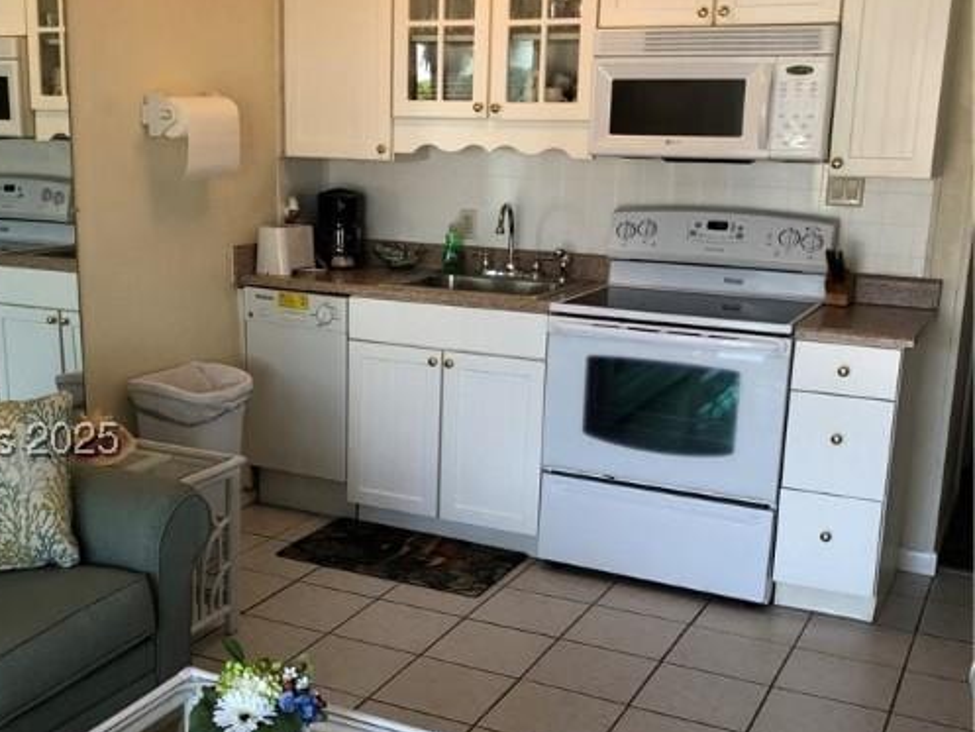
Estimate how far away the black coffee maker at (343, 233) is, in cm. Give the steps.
Endpoints: (340, 186), (340, 270)
Physical size ≈ 32.1 cm
Size in pixels = 270 − 186 = 84 px
Focal length ≈ 1220 px
Distance = focal length × physical size ÷ size in pixels = 1220 × 32.1 ÷ 84 = 466.2 cm
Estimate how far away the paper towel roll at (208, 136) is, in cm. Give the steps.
Endpoints: (203, 95), (203, 177)
Physical size ≈ 26.3 cm
Size in pixels = 177 − 95 = 82 px
Distance = focal length × physical size ÷ size in pixels = 1220 × 26.3 ÷ 82 = 391.3 cm
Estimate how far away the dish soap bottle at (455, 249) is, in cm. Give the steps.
Endpoints: (453, 223), (453, 275)
Physical size ≈ 19.6 cm
Size in pixels = 275 − 223 = 52 px
Distance = focal length × physical size ÷ size in pixels = 1220 × 19.6 ÷ 52 = 459.8 cm
